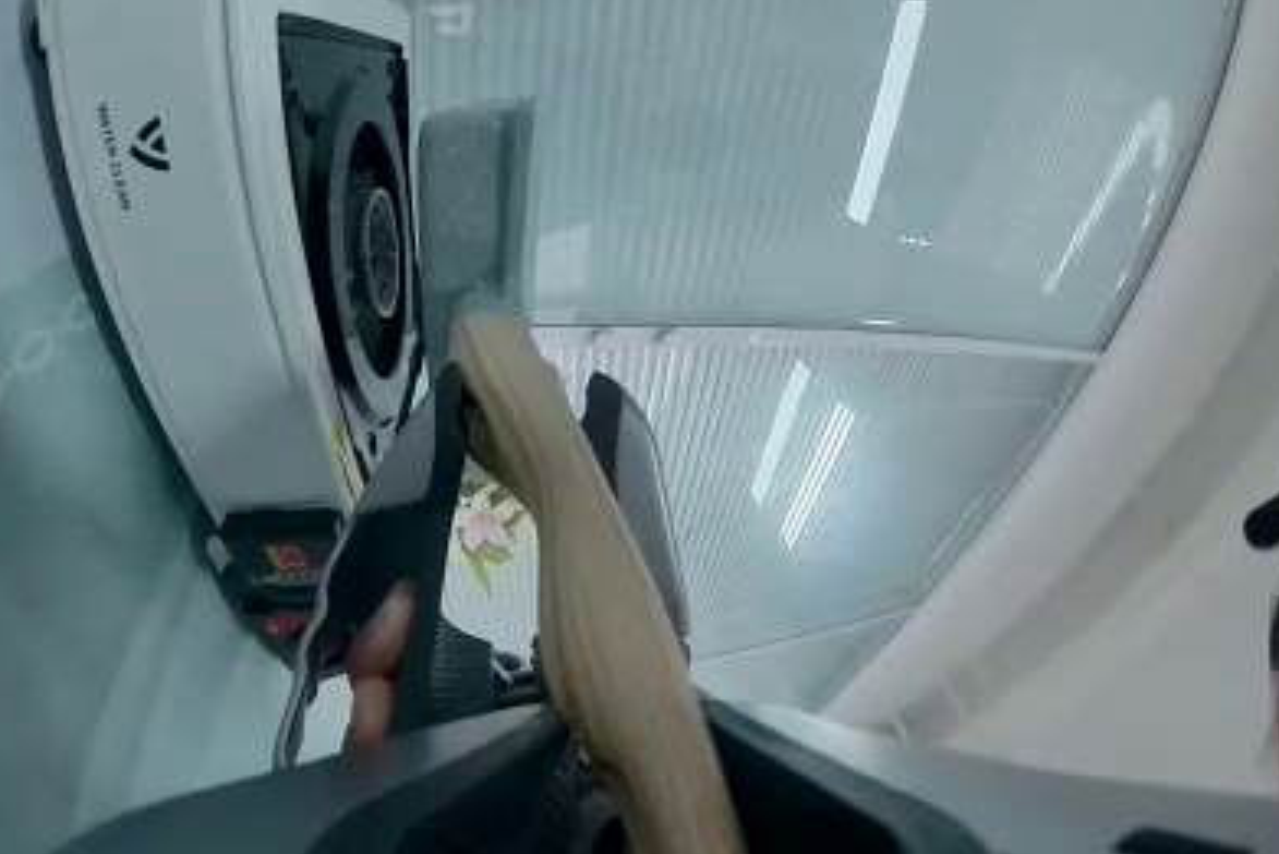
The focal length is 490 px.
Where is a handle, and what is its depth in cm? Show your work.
Pixel: (613, 656)
Opposite edges: (549, 688), (678, 650)
Size in pixels = √((678 − 549)² + (688 − 650)²) = 134 px
True size ≈ 2.8 cm
Depth = focal length × true size / size in pixels = 490 × 2.8 / 134 = 10.2 cm
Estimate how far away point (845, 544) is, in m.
1.257
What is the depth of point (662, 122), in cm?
52.1
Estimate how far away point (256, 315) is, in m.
0.121
